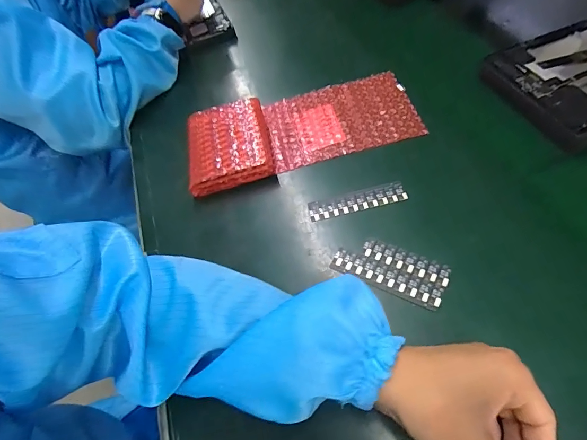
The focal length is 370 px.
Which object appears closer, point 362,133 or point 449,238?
point 449,238

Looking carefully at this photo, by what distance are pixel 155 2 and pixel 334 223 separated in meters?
0.435

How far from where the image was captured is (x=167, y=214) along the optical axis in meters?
0.426

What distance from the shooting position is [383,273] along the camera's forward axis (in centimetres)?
32.5

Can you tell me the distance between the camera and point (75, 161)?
62.6cm

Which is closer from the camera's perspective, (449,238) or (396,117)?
(449,238)

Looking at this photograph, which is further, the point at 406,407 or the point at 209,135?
the point at 209,135

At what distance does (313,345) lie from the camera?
0.695 feet

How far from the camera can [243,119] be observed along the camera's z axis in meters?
0.443

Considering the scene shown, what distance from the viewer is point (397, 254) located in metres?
0.332

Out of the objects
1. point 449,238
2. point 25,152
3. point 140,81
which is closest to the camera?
point 449,238

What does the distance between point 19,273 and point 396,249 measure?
11.26 inches

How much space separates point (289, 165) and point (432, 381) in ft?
0.903

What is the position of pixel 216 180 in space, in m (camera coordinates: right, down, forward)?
(-0.084, -0.043, 0.400)

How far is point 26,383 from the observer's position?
219 millimetres

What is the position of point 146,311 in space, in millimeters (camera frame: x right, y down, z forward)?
(-108, 68, 272)

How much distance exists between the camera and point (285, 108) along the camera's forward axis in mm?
468

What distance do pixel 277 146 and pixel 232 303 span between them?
233 millimetres

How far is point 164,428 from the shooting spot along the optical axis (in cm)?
29.3

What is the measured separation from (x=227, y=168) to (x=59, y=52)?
0.262 meters

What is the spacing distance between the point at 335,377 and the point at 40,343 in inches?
6.93

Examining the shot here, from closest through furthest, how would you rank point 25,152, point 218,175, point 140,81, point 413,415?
point 413,415, point 218,175, point 140,81, point 25,152

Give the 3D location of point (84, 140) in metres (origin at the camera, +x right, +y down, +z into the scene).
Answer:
(-0.277, -0.106, 0.492)
